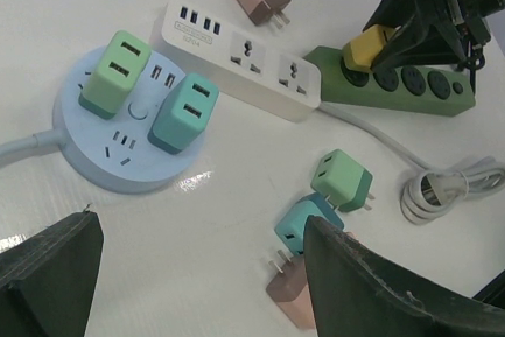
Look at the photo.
(1) With x increasing rightward in the image, would sorting the list [the green power strip located at (x=414, y=90), the round blue socket hub] by descending x leave it unchanged?
A: yes
B: no
Solution: A
(2) If someone said the green power strip located at (x=414, y=90) is to the right of the white power strip located at (x=249, y=70) in this photo, would they be right?
A: yes
B: no
Solution: A
(3) To drag a cursor across this photo from the white power strip located at (x=249, y=70) to the round blue socket hub, which way would you move the mouse, right or left?
A: left
B: right
Solution: A
(4) Suppose the picture is drawn on a screen starting at its top row. Which shows up first, the round blue socket hub or the white power strip located at (x=249, y=70)?
A: the round blue socket hub
B: the white power strip
Solution: B
(5) To touch the green power strip located at (x=414, y=90), would the camera have to travel farther than the round blue socket hub is from it?
A: no
B: yes
Solution: B
